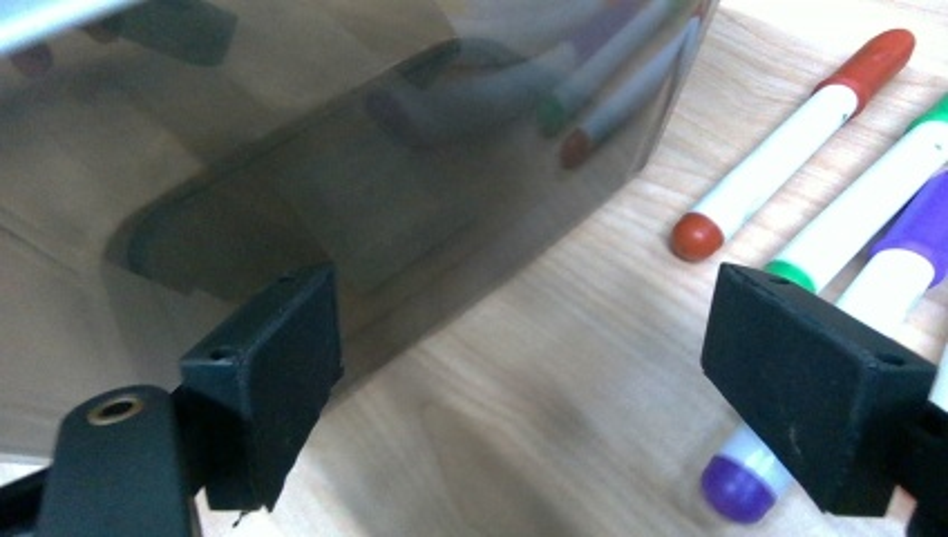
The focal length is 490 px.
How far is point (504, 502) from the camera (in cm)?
12.6
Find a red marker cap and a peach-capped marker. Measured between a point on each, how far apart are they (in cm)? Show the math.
Red marker cap: pixel (884, 54), depth ≈ 17.7 cm
Peach-capped marker: pixel (844, 92), depth ≈ 16.9 cm
Offset in the image plane ≈ 2.7 cm
Depth offset = 17.7 - 16.9 = 0.8 cm
Total distance = √(offset in the image plane² + depth offset²) = √(2.7² + 0.8²) = 2.8 cm
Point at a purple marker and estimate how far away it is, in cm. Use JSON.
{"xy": [745, 477], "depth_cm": 11.0}
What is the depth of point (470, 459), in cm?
13.3
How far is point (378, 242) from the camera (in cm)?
10.8
